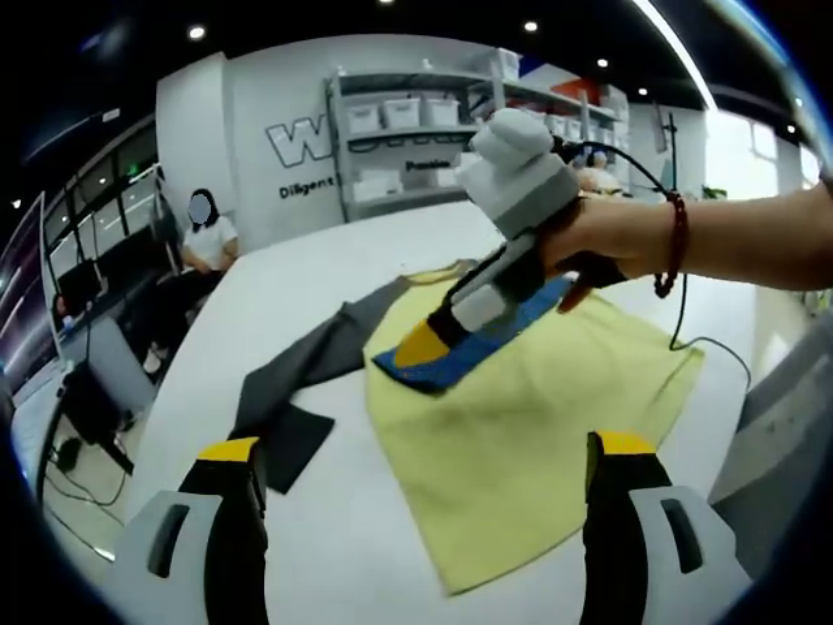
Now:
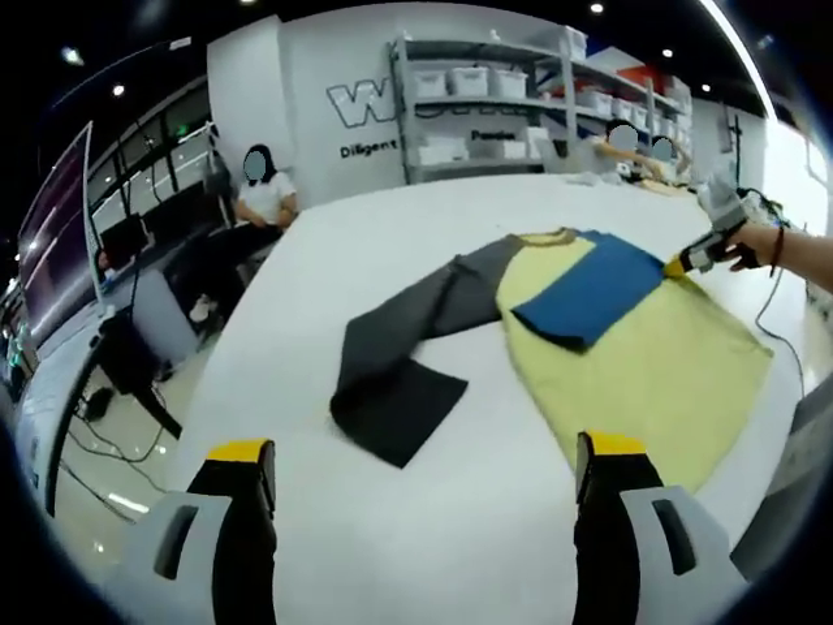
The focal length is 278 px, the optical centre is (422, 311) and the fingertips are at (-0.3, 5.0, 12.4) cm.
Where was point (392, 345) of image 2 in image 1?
[273, 395]
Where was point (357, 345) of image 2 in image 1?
[248, 396]
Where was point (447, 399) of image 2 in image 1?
[314, 436]
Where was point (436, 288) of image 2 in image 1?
[314, 341]
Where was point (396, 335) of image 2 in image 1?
[278, 385]
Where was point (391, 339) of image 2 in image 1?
[273, 389]
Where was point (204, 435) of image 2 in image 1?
[151, 472]
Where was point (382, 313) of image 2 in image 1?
[271, 366]
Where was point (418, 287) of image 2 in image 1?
[305, 339]
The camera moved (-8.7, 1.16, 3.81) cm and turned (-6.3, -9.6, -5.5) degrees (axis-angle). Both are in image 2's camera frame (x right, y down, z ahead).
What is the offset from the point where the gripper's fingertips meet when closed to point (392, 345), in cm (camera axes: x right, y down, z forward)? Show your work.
Match in image 1: (273, 395)
Lens distortion: too large to triangulate
Estimated depth ≈ 25.3 cm
Right of the camera = (x - centre x) * depth / focal length = (392 - 422) * 25.3 / 278 = -2.7 cm
Down from the camera = (y - centre y) * depth / focal length = (345 - 311) * 25.3 / 278 = 3.1 cm
From the fingertips = (right, down, depth) - fingertips = (-2.7, 3.1, 25.3) - (-0.3, 5.0, 12.4) = (-2.4, -1.9, 12.9) cm
Between the fingers? no
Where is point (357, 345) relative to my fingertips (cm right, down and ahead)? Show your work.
Match in image 1: (248, 396)
Lens distortion: too large to triangulate
Estimated depth ≈ 26.3 cm
Right of the camera ≈ -6.3 cm
Down from the camera ≈ 3.3 cm
From the fingertips = (right, down, depth) - fingertips = (-6.3, 3.3, 26.3) - (-0.3, 5.0, 12.4) = (-6.0, -1.7, 13.9) cm
Between the fingers? no
